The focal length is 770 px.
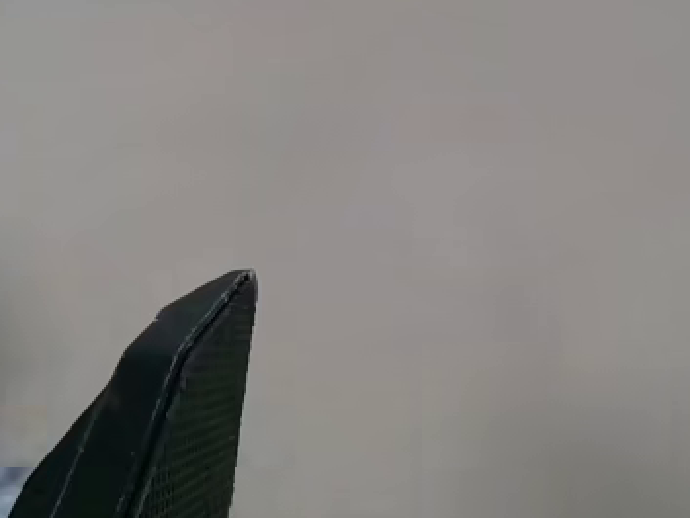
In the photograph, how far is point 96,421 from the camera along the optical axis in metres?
0.075

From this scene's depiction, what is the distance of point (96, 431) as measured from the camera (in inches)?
2.90

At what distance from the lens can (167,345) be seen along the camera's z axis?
8.3 centimetres

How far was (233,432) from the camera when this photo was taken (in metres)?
0.098

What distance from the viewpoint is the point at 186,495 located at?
79mm

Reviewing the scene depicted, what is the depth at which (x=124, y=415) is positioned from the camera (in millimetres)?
75

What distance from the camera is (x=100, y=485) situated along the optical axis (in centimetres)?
6.9
